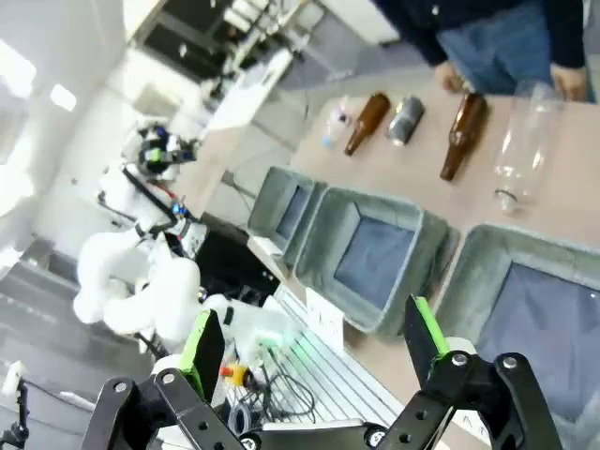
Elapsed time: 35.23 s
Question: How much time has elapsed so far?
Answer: 35.23 seconds

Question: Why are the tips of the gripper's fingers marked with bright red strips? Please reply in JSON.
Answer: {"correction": "The strips on the gripper's fingers are bright green, not red."}

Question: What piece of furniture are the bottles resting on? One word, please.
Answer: Table

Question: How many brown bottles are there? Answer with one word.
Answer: Two

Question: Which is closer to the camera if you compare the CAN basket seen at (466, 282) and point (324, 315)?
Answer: the CAN basket seen at (466, 282)

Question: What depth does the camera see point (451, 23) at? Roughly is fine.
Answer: 25 inches

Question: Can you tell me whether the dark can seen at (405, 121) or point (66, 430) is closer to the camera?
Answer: the dark can seen at (405, 121)

